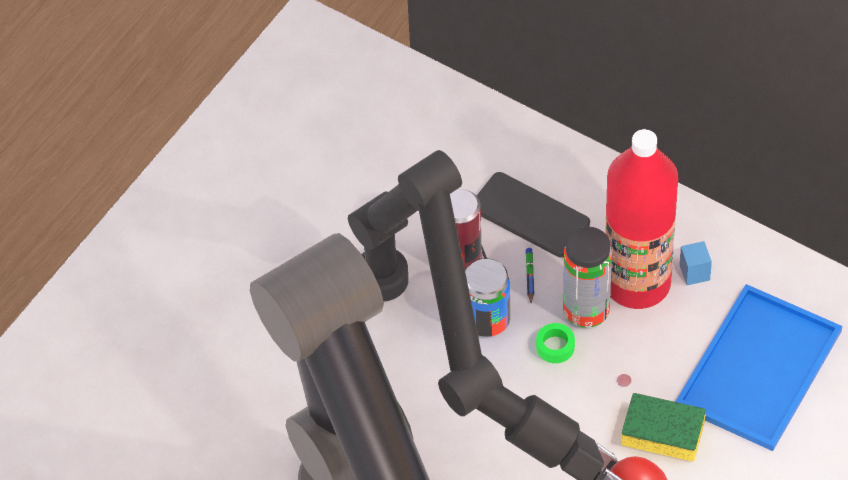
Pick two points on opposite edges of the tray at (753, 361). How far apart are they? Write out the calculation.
True size ~ 14.0 cm
Edges: (713, 338), (806, 392)
Size in the image = sqrt((806 - 713)**2 + (392 - 338)**2) = 108 px
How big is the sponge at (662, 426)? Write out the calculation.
True size ~ 9.6 cm
Edges: (625, 418), (700, 435)
Size in the image = sqrt((700 - 625)**2 + (435 - 418)**2) = 77 px
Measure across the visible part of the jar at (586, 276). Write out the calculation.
True size ~ 5.9 cm
Edges: (563, 276), (610, 278)
Size in the image = sqrt((610 - 563)**2 + (278 - 276)**2) = 47 px
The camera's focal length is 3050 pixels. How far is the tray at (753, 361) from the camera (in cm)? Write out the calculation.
Distance = focal length * true size / size in the image = 3050 * 14.0 / 108 = 395.4 cm
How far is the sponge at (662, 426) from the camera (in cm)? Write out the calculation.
Distance = focal length * true size / size in the image = 3050 * 9.6 / 77 = 380.3 cm
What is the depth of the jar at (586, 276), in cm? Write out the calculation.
Distance = focal length * true size / size in the image = 3050 * 5.9 / 47 = 382.9 cm
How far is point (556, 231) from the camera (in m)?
4.008
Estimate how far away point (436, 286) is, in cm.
360.6
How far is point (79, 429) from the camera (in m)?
3.868
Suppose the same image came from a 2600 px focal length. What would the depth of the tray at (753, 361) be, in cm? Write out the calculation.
Distance = focal length * true size / size in the image = 2600 * 14.0 / 108 = 337.0 cm
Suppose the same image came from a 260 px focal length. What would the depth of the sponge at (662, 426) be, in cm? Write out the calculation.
Distance = focal length * true size / size in the image = 260 * 9.6 / 77 = 32.4 cm
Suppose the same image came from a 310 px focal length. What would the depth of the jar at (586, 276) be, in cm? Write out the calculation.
Distance = focal length * true size / size in the image = 310 * 5.9 / 47 = 38.9 cm
